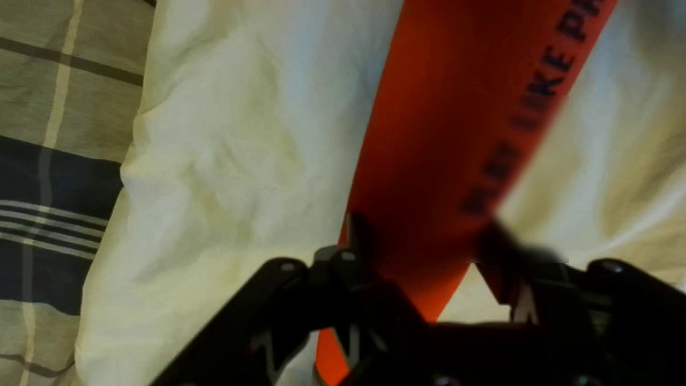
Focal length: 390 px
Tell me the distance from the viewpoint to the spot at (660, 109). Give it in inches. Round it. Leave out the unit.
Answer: 12
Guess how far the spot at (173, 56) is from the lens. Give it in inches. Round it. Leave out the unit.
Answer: 12
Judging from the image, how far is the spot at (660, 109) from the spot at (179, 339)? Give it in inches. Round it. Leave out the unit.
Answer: 18
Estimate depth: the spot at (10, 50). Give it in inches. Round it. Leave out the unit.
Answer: 13
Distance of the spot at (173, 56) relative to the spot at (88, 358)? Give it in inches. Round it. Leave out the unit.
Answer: 12
